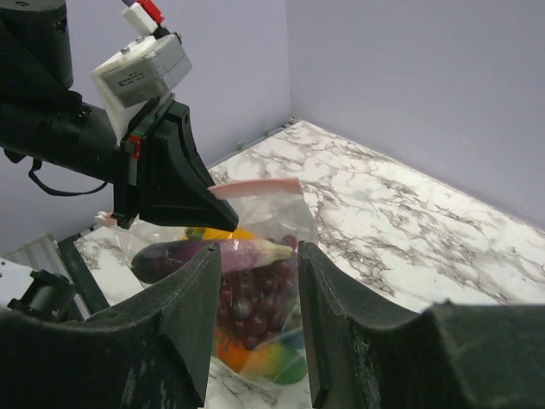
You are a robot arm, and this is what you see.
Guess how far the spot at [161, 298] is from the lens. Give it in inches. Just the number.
3.4
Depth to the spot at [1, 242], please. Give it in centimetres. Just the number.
69.3
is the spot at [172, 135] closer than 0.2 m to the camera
nope
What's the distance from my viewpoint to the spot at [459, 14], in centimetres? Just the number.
59.5
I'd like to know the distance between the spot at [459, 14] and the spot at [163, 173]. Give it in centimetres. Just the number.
61.7
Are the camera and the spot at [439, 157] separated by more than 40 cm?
yep
